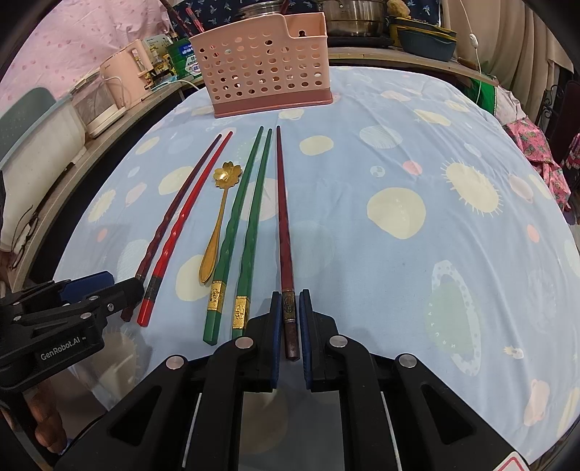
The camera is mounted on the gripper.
At what distance from the camera does the point at x=460, y=329 appear?
[A] 32.0 cm [B] 58.4 cm [C] 17.5 cm [D] 9.6 cm
[D] 9.6 cm
Would you say the point at x=320, y=378 lies more than 5 cm from where the camera is?
[A] No [B] Yes
[B] Yes
For the log: distance between the point at x=320, y=378 and the point at x=355, y=193?
[A] 13.6 cm [B] 9.6 cm [C] 6.9 cm
[A] 13.6 cm
Compute the depth of the point at x=339, y=207 in camera coordinates.
[A] 15.8 cm [B] 22.3 cm
[A] 15.8 cm
Is the point at x=355, y=193 more in the foreground than the point at x=161, y=94?
[A] Yes [B] No
[A] Yes
Does the camera see the point at x=305, y=64 from a shorter distance than the point at x=414, y=233?
[A] Yes [B] No
[B] No
Please determine how far apart the point at x=339, y=207 and the point at x=460, y=329 are.
[A] 38.8 cm [B] 21.3 cm [C] 11.7 cm [D] 6.4 cm
[C] 11.7 cm
